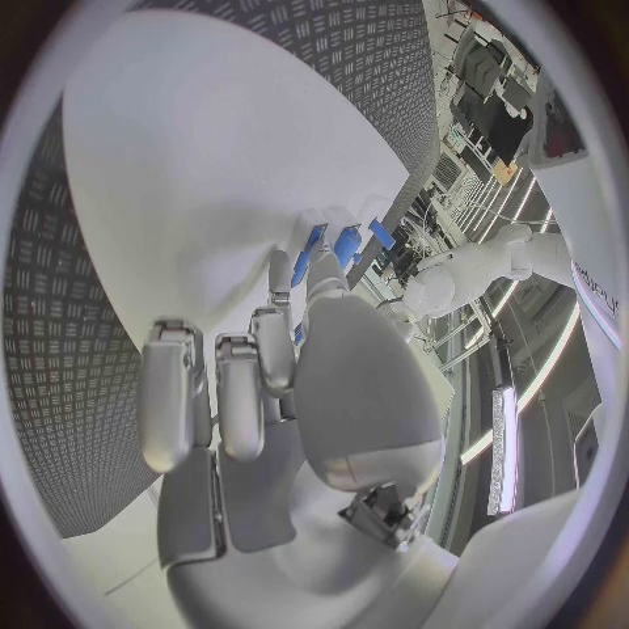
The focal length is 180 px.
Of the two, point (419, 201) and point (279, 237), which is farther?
point (419, 201)

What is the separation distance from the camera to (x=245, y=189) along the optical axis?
6.9cm

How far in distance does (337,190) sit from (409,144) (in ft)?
0.510

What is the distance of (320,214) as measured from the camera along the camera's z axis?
12.2cm

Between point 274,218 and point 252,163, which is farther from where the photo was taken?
point 274,218

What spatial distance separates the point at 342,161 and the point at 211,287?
4.26 inches

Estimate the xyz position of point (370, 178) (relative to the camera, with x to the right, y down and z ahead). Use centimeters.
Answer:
(6.1, -10.7, 15.0)

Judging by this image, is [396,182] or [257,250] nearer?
[257,250]

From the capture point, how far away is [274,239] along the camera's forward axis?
10.9 cm

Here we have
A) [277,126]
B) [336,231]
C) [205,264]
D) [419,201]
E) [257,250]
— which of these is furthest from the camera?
[419,201]

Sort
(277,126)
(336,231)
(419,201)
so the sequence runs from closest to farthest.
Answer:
(277,126) → (336,231) → (419,201)

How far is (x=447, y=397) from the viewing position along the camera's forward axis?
1013 mm

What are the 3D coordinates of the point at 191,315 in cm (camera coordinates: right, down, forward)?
(-6.9, 0.1, 9.1)

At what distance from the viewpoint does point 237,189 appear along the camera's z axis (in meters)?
0.066

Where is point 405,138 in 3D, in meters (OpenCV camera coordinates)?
(0.114, -0.165, 0.149)

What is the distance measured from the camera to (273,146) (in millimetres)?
63

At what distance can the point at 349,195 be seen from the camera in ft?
0.469

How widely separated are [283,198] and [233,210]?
0.031 meters

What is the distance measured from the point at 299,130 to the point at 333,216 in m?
0.071

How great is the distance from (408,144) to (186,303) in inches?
10.68

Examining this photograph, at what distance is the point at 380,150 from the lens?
127mm

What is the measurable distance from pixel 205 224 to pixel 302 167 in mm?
56

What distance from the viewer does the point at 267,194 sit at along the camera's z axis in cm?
8.0
